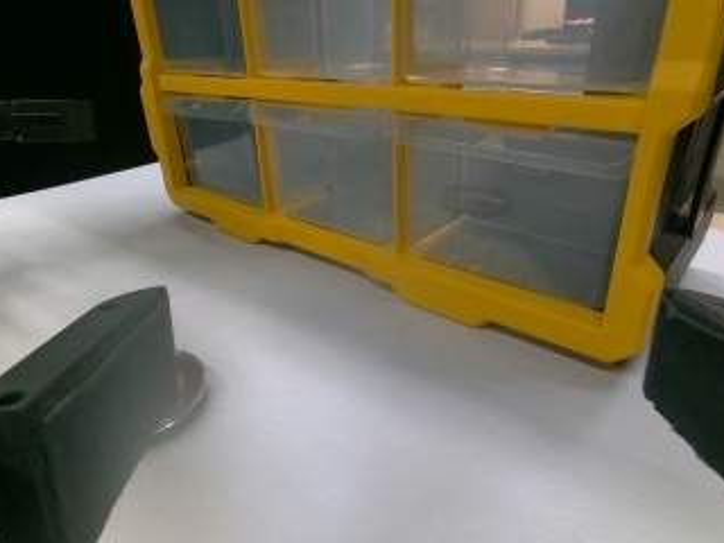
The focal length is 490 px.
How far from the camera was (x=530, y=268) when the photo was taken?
24.4 centimetres

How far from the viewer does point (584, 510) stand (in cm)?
16.3

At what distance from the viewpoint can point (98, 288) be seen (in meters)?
0.32

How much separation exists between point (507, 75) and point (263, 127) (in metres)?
0.18

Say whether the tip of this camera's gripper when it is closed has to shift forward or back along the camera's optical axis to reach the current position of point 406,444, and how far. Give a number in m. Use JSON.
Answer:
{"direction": "forward", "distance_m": 0.080}

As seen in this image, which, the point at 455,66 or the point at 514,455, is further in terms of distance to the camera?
the point at 455,66

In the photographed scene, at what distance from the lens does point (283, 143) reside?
0.33 metres

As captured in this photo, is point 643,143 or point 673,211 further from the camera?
point 673,211

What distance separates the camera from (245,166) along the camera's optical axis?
0.37 metres

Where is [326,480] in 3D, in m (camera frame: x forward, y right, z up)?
(0.179, -0.013, -0.076)

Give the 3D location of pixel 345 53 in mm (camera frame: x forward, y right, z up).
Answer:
(271, -9, 121)

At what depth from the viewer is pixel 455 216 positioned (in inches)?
10.37

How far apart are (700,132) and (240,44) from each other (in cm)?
27.4

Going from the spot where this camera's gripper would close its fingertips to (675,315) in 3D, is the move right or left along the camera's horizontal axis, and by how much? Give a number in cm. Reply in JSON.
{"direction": "right", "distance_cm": 4.3}

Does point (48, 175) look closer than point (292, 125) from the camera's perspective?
No

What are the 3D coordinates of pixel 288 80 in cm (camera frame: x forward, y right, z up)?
(30.1, -4.5, 11.7)

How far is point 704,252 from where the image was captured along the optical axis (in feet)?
1.06

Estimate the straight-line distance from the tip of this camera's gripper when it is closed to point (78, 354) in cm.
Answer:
6.7

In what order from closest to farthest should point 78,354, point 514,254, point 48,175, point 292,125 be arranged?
point 78,354
point 514,254
point 292,125
point 48,175

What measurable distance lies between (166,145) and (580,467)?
38.8 cm

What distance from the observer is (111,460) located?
6.8cm

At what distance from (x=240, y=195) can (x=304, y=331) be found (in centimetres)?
16.8

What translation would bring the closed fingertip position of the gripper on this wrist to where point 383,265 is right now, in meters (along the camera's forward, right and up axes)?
(0.178, 0.004, 0.010)

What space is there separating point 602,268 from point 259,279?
205mm

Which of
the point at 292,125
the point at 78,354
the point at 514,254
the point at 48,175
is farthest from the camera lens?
the point at 48,175

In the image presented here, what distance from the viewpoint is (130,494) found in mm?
178
